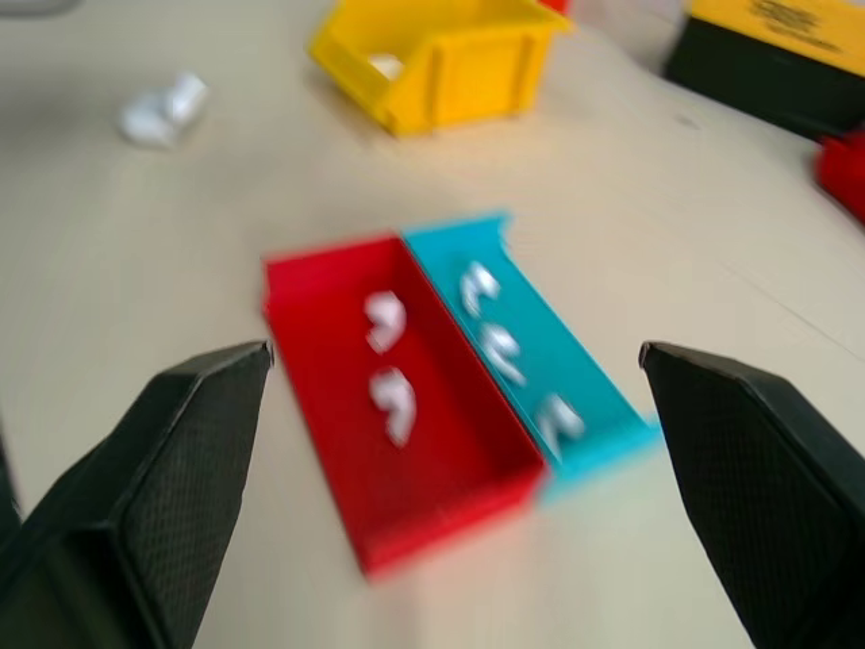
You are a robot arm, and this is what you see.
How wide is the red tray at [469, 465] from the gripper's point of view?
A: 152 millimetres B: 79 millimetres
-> B
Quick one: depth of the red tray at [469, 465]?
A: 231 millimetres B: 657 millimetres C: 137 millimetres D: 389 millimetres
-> A
